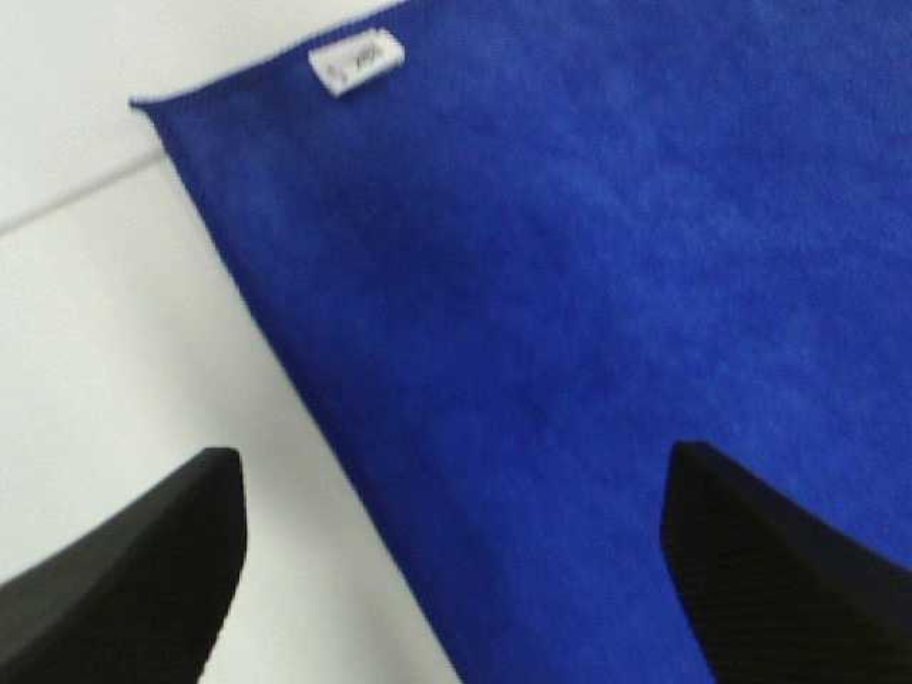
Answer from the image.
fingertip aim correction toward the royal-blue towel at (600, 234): 53 millimetres right, then 10 millimetres up
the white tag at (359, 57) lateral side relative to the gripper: left
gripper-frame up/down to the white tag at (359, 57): 68 millimetres up
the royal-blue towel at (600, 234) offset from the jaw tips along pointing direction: 136 millimetres
